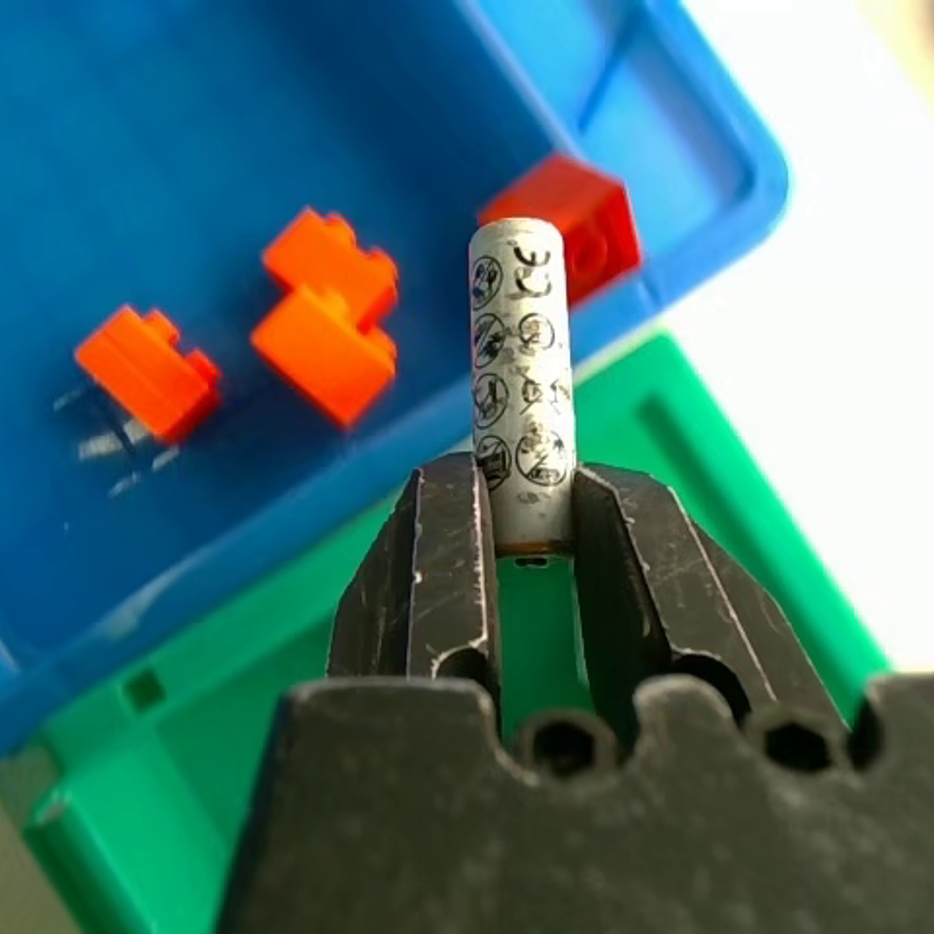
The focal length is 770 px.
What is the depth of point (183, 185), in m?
0.210
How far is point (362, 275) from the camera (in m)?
0.192
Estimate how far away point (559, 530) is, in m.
0.104
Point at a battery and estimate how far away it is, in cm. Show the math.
Location: (520, 378)
Edge pixels: (470, 388), (574, 383)
Size in the image = √((574 − 470)² + (388 − 383)²) = 104 px
Real size ≈ 1.5 cm
Depth = focal length × real size ÷ size in the image = 770 × 1.5 ÷ 104 = 11.1 cm
